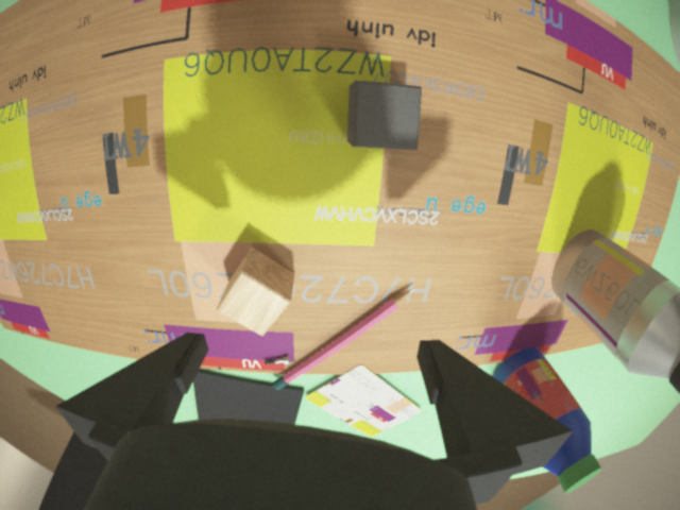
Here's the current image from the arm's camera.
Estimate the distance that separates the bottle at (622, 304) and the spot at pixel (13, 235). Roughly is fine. The Euclidean distance from the bottle at (622, 304) to the spot at pixel (13, 235) measures 40 cm.
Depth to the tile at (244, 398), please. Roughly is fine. From where the picture was taken, the tile at (244, 398) is about 21 cm away.
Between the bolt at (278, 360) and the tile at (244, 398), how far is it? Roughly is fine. The actual distance between the tile at (244, 398) and the bolt at (278, 360) is close to 6 cm.
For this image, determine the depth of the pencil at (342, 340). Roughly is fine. Along the camera's viewing axis, the pencil at (342, 340) is 18 cm out.
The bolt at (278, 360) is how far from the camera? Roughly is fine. The distance from the camera to the bolt at (278, 360) is 19 cm.
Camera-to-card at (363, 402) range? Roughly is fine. The card at (363, 402) sits 22 cm from the camera.
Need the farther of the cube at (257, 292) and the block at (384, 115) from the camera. Of the two, the cube at (257, 292) and the block at (384, 115), the farther is the cube.
